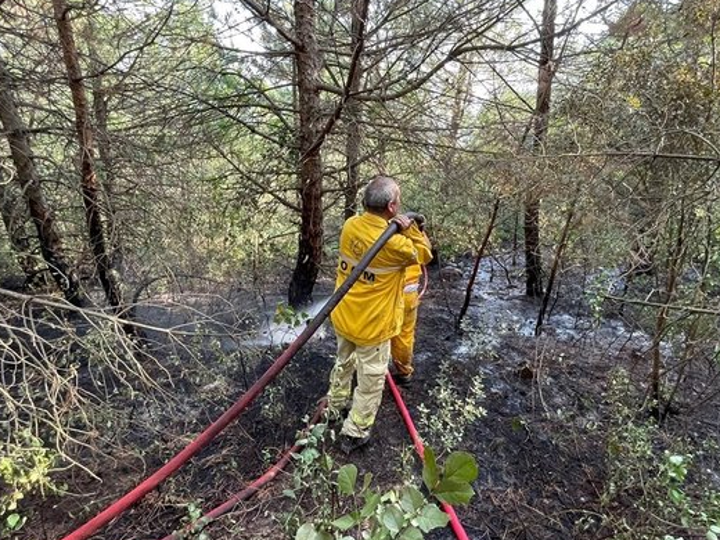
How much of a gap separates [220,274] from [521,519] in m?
4.40

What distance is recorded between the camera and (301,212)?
531 centimetres

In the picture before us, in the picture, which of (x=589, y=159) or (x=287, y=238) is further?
(x=287, y=238)

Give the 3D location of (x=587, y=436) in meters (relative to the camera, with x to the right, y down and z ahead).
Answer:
(1.94, 1.42, 3.42)

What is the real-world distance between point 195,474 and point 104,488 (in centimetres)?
59

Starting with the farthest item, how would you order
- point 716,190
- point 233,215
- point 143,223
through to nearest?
point 233,215 > point 143,223 > point 716,190

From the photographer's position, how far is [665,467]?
212 cm

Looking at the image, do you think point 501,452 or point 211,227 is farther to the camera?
point 211,227

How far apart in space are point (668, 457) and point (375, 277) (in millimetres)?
2031

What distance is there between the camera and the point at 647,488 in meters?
2.39

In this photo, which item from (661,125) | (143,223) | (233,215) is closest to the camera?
(661,125)

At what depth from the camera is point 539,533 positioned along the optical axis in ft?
8.41

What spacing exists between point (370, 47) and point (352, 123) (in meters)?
0.90

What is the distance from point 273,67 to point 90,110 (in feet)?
6.00

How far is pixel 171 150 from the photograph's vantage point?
4429mm

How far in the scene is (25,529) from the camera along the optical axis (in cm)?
264

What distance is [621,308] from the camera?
489 centimetres

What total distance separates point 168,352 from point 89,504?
2343 millimetres

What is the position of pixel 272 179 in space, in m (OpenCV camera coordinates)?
(-1.10, -1.14, 5.36)

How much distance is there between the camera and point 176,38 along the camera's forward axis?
394 cm

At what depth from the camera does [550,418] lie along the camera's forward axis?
12.0 ft

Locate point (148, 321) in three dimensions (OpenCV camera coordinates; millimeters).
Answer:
(-2739, 682, 5546)

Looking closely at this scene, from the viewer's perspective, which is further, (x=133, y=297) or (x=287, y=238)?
(x=287, y=238)
